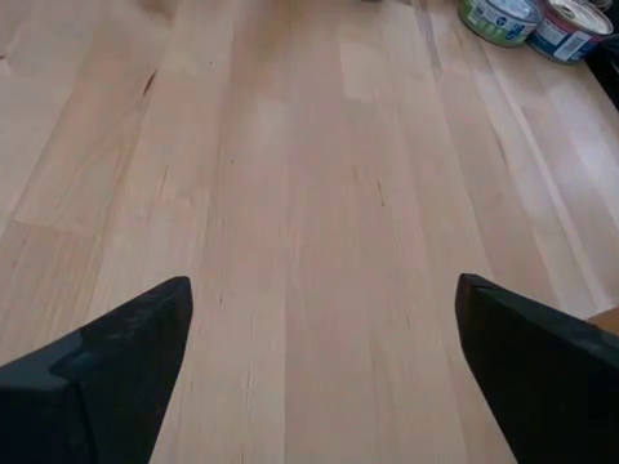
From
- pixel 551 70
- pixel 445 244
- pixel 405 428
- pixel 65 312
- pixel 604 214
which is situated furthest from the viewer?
pixel 551 70

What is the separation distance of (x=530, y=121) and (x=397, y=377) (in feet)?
1.04

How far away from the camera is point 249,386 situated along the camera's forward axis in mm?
192

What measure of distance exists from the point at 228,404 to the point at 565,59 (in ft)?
1.82

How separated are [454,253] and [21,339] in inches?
9.84

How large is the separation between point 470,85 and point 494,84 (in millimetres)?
37

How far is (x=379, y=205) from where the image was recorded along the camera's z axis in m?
0.29

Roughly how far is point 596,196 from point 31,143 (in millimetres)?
437

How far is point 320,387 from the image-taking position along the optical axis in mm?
204

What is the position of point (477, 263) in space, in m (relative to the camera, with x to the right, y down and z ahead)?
(0.111, 0.021, 0.288)

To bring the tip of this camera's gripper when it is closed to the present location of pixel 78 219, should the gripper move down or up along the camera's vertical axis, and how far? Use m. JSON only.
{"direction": "up", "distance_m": 0.025}

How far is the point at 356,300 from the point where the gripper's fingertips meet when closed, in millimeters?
133

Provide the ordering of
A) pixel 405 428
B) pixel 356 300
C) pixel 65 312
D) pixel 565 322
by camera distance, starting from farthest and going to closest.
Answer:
pixel 356 300 → pixel 405 428 → pixel 65 312 → pixel 565 322

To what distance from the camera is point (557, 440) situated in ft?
0.24

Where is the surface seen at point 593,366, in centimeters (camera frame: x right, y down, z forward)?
(4.3, 2.0, 6.6)

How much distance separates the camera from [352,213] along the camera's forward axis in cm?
27.4

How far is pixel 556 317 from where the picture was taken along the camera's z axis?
82 millimetres

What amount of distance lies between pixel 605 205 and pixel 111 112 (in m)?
0.40

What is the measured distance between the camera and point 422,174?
1.048ft

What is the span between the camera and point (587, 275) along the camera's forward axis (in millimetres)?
320

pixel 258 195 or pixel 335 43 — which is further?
pixel 335 43

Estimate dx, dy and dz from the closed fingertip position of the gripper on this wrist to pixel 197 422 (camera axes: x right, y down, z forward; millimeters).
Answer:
(-50, 64, 67)

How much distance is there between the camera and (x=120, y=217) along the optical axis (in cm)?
21.5

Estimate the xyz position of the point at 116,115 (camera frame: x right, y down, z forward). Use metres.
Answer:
(-0.120, -0.073, 0.251)

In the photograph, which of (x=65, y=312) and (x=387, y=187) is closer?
(x=65, y=312)

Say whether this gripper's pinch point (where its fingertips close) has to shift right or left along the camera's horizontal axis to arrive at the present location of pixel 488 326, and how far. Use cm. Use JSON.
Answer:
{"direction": "right", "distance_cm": 3.7}
